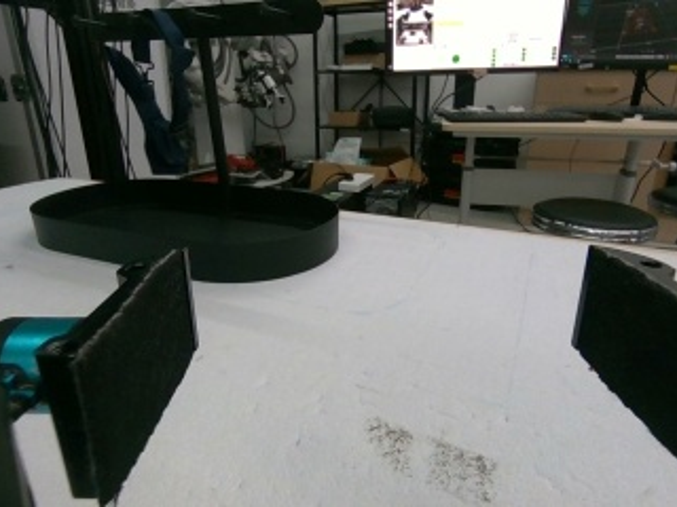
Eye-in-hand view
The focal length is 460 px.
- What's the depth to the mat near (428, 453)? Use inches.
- 6.9 in.
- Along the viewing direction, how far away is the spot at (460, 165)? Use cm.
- 283.6 cm.
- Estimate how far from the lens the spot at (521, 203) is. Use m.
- 1.864 m.
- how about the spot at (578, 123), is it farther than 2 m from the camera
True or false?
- False.
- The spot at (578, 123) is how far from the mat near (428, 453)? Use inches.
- 58.4 in.
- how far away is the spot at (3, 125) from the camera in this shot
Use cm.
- 178.7 cm.
